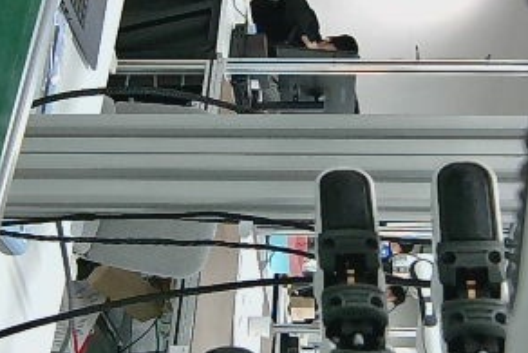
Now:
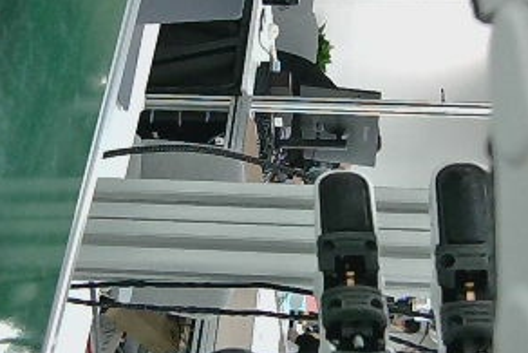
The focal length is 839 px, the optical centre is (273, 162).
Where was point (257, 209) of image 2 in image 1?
[205, 142]
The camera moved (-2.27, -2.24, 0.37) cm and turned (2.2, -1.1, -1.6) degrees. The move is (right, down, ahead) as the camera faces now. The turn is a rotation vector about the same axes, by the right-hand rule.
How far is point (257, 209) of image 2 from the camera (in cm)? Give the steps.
In image 1: (205, 142)
Lens distortion: small
Without the rotation = (205, 142) rotated by (-2.2, 1.1, 1.6) degrees = (221, 173)
Shift in x = 221 - 257 = -36 px
Pixels from centre = 221 - 273 = -52 px
Depth = (focal length * move right - pixels from centre * move ahead) / shift = (839 * (-2.27) - (-52) * 0.37) / (-36) = (-1904.53 - (-19.24)) / (-36) = -1885.29 / (-36) = 52.4 cm
